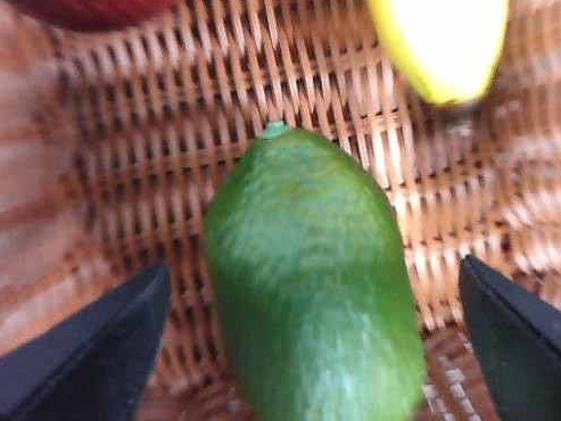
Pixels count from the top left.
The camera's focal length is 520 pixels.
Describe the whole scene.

A glossy green, avocado-like item lies in a woven wicker basket, with parts of a yellow item and a dark red item near the top edge. Two dark gripper fingers reach in from the lower left and lower right.

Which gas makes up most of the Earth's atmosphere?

Nitrogen makes up most of the Earth's atmosphere.

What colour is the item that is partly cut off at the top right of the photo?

Bright yellow

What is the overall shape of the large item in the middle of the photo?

It is rounded and elongated, narrowing towards the end at the top.

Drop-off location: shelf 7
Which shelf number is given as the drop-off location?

The drop-off location is shelf 7.

How far is it from the fingertips to the wicker basket at <287, 46>? (in inches) Roughly is fine.

Something like 3 inches.

